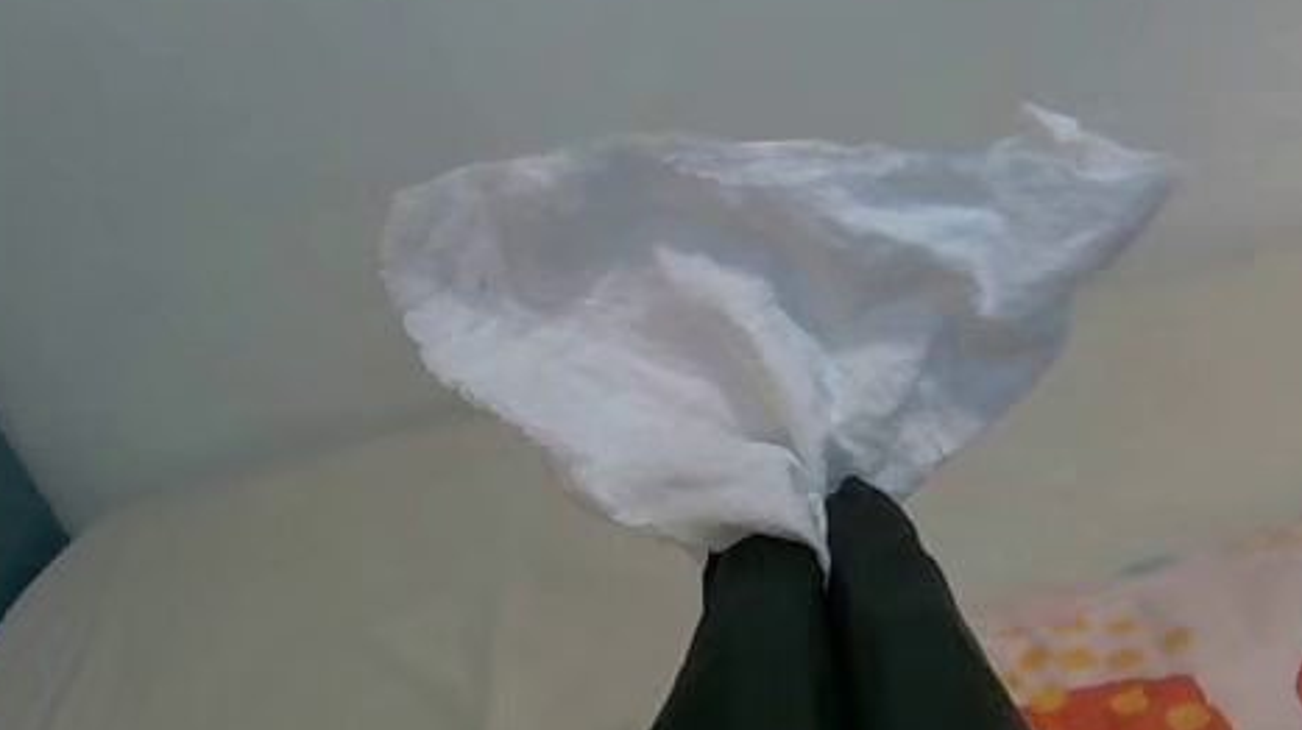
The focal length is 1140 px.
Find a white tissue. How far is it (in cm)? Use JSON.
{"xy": [729, 327], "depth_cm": 11.4}
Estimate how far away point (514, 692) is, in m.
0.62
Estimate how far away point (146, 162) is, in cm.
82.2
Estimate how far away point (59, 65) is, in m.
0.81
